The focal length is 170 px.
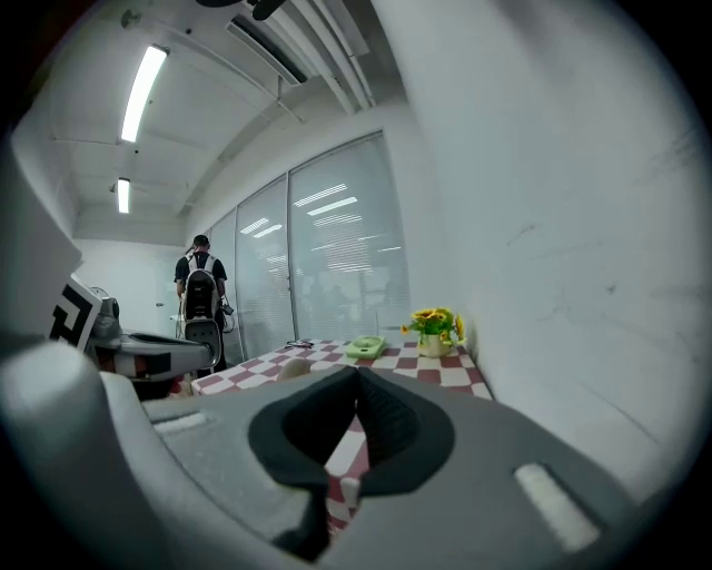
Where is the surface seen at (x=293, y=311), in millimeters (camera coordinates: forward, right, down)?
(1521, -615, 245)

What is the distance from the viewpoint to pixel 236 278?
6.408 feet

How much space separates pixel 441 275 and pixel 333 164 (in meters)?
1.340

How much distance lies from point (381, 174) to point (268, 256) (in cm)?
136.0

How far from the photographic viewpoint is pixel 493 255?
0.988 feet

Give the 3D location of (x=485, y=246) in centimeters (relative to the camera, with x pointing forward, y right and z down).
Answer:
(33.8, 30.1, -9.2)

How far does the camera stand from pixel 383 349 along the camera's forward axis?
627 mm

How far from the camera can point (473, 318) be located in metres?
0.509

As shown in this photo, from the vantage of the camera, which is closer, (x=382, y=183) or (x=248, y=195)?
(x=382, y=183)

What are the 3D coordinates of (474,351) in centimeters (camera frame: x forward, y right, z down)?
(48.5, 39.5, 22.5)

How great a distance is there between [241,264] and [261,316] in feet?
2.482

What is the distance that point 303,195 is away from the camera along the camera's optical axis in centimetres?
147.8

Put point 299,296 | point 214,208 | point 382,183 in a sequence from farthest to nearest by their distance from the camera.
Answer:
point 214,208 → point 299,296 → point 382,183

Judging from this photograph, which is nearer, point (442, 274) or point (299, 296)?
point (442, 274)

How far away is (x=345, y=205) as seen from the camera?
1.298m

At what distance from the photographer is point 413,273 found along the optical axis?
3.500 ft

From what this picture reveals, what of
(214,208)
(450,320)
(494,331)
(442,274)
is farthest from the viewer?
(214,208)

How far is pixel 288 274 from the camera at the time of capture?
1.532 metres

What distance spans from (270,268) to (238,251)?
77.7 centimetres

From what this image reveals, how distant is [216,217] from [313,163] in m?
2.147

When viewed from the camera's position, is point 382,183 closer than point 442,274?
No

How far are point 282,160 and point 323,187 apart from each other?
0.827m

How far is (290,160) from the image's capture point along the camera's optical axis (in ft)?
5.049
